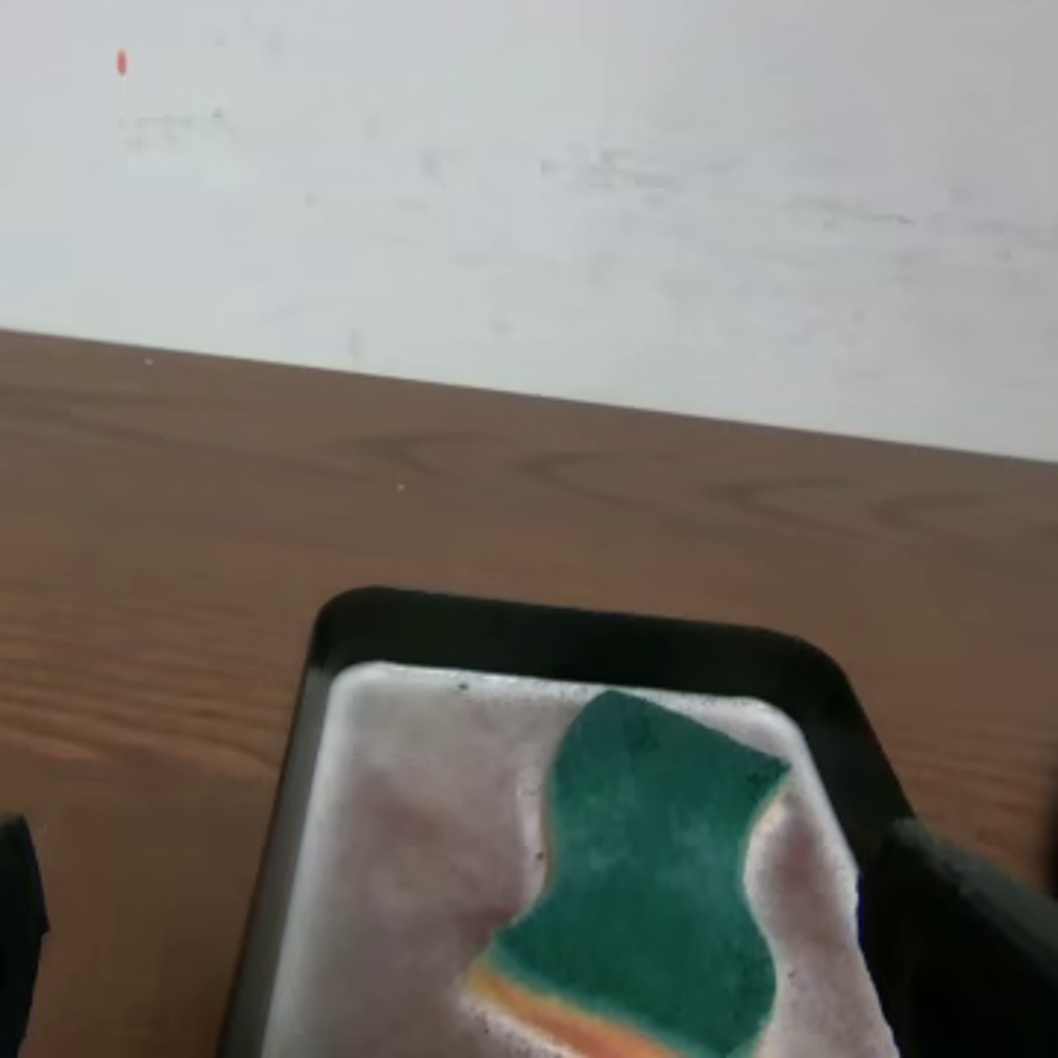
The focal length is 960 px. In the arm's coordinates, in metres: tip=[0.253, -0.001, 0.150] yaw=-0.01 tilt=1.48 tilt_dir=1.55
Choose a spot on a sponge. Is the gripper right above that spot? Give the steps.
Sponge: pixel (627, 968)
Where the gripper would land: below the image
Error right in the image ≈ 0.062 m
Error up in the image ≈ 0.085 m
Image right, in the arm's axes = (cos(yaw), sin(yaw)) = (cos(-0.01), sin(-0.01)) = (1.000, -0.010)
Image up, in the arm's axes = (-sin(yaw), cos(yaw)) = (0.010, 1.000)
Move = error right × image right + error up × image up = 0.062 × (1.000, -0.010) + 0.085 × (0.010, 1.000) = (0.063, 0.084) m
Target = tip + move = (0.253, -0.001) + (0.063, 0.084) = (0.316, 0.083) m
Length of the move = √(0.063² + 0.084²) = 0.105 m
Lined up (within 0.02 m)? 0.105 ≥ 0.02, so no
